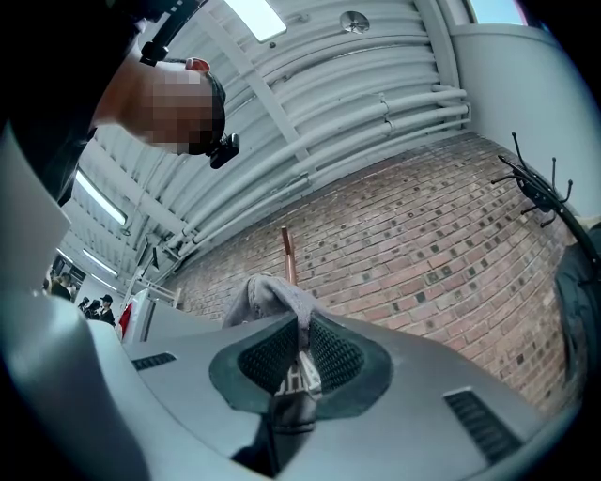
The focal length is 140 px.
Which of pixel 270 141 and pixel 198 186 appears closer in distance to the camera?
pixel 270 141

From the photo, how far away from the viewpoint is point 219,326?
2.044 ft

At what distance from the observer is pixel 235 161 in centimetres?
130.3

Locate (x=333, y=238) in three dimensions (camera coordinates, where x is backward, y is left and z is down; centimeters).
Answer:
(-86.4, -19.6, -2.2)

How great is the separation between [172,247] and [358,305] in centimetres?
234.2

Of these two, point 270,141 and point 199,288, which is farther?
point 199,288

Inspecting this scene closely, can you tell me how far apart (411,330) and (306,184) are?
125.9 cm

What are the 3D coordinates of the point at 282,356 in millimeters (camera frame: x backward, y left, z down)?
(-81, 14, 79)

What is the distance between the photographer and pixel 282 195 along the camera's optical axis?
4.169 ft

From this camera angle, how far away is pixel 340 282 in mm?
687

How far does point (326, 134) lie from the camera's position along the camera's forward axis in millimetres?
908

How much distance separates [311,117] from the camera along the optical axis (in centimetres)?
107.6

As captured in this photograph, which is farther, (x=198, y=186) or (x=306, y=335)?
(x=198, y=186)

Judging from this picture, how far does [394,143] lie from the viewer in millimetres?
961

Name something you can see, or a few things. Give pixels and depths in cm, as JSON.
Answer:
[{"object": "grey fabric", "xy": [278, 295], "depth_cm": 12.3}]

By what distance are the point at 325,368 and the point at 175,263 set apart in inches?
111.55

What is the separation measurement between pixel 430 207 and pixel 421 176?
1.051ft

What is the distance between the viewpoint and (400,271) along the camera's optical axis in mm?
566
